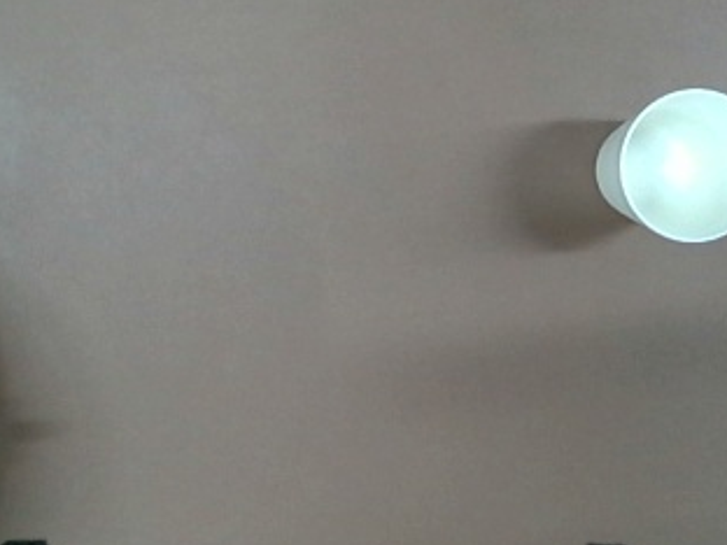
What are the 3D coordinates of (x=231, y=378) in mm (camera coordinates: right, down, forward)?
(-78, 63, 541)

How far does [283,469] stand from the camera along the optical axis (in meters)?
0.547

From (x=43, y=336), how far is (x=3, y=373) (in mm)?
33

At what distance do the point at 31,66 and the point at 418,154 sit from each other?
9.08 inches

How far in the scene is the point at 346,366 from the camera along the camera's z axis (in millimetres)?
542

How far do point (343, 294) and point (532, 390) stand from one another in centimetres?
12.8

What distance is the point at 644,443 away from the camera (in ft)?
1.802

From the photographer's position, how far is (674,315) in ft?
1.782

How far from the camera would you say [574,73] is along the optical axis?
0.529 meters

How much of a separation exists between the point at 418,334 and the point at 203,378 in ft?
0.428

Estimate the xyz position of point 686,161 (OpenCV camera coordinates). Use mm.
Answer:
(185, -64, 514)

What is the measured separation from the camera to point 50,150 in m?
0.527

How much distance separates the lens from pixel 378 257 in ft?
1.759

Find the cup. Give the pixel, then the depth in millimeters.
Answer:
(686,164), 515 millimeters

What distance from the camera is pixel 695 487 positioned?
55.2 cm
